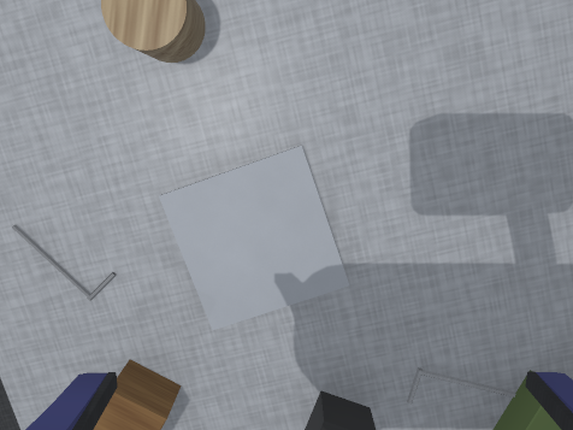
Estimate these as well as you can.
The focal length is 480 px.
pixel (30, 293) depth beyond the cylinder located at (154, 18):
3.3 inches
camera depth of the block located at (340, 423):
12.1 inches
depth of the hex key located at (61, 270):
12.7 inches
